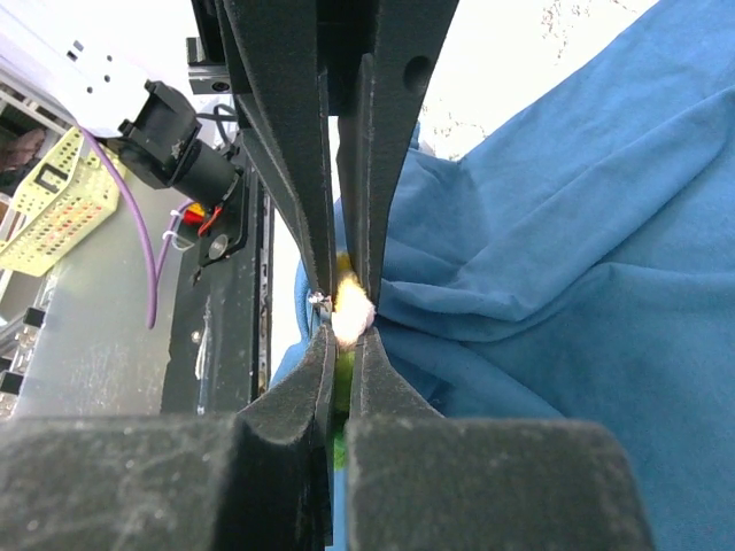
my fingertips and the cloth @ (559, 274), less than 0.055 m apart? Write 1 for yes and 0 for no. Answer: 0
